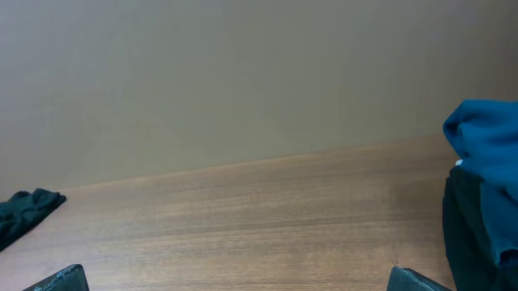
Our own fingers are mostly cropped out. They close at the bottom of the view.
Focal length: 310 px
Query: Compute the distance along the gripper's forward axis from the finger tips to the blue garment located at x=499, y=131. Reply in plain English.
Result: To be level with the blue garment located at x=499, y=131, the gripper must still advance 20.4 centimeters.
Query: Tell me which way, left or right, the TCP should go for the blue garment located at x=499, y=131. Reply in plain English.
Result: To bring the tool in line with the blue garment located at x=499, y=131, nudge it right.
